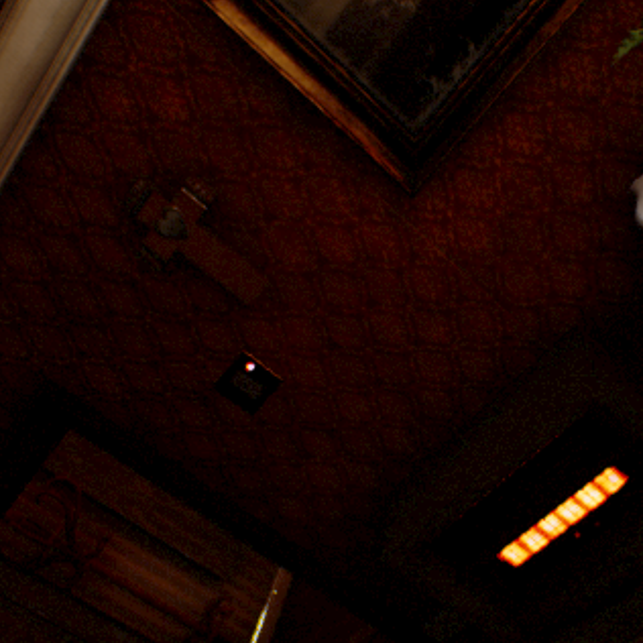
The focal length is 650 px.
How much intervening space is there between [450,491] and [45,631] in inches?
100

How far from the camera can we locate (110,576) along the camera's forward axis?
484 centimetres

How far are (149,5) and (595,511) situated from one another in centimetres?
246

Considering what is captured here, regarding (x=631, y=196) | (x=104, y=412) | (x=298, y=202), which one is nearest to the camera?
(x=631, y=196)

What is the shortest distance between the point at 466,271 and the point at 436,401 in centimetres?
63

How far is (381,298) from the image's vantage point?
9.08ft

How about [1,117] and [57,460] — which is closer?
[1,117]

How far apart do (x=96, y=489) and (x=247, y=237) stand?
379cm

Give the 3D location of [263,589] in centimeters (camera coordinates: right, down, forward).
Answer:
(-51, 253, 612)

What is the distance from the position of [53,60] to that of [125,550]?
13.6 feet

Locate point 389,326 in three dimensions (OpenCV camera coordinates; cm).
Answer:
(31, 3, 281)

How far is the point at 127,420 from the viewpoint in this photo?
3273 millimetres

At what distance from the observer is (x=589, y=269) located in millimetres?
2528

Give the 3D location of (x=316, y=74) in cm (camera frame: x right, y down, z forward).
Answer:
(1, -88, 247)

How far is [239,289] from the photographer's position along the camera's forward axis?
9.34ft

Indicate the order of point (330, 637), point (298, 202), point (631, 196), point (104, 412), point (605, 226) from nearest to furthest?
point (631, 196), point (605, 226), point (298, 202), point (104, 412), point (330, 637)

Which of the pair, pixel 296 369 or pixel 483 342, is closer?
pixel 483 342

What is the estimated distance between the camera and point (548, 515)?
2.63 m

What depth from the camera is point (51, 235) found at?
9.76ft

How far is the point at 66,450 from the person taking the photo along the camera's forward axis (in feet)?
19.3

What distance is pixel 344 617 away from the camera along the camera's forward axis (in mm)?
4774

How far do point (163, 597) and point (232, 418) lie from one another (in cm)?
307

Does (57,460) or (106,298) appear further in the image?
(57,460)
